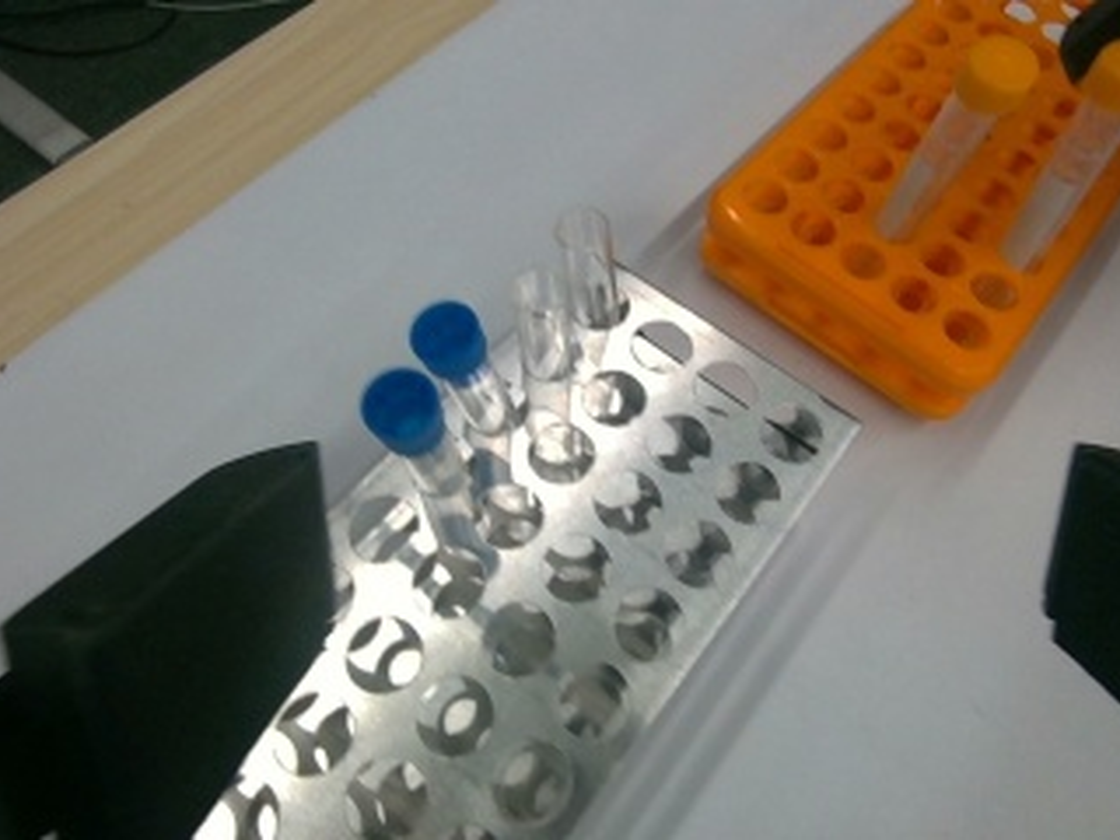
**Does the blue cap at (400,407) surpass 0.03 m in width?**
No.

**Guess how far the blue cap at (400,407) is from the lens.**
~0.159 m.

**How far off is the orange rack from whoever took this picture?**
~0.286 m.

